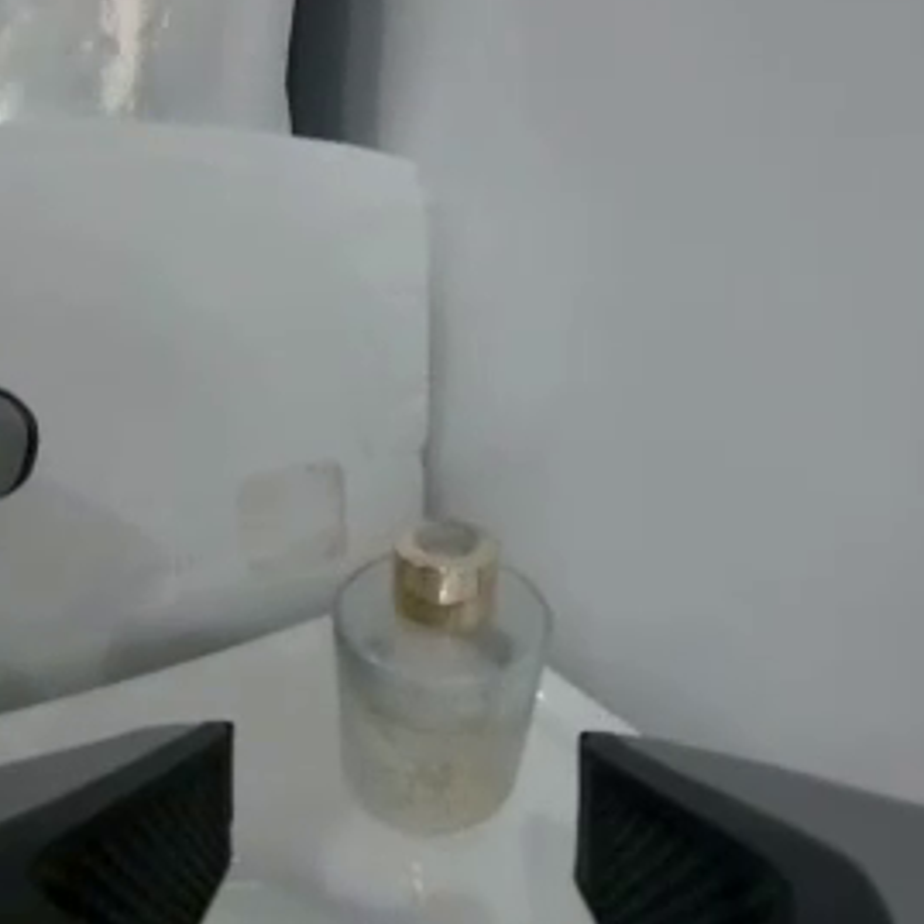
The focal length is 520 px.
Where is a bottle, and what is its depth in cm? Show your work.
Location: (437, 699)
Endpoints: (338, 676), (541, 676)
Apparent size = 541 − 338 = 203 px
Physical size ≈ 5.8 cm
Distance from the camera = focal length × physical size / apparent size = 520 × 5.8 / 203 = 14.9 cm
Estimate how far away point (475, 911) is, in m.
0.13
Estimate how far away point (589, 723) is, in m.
0.19
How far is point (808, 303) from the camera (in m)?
0.13
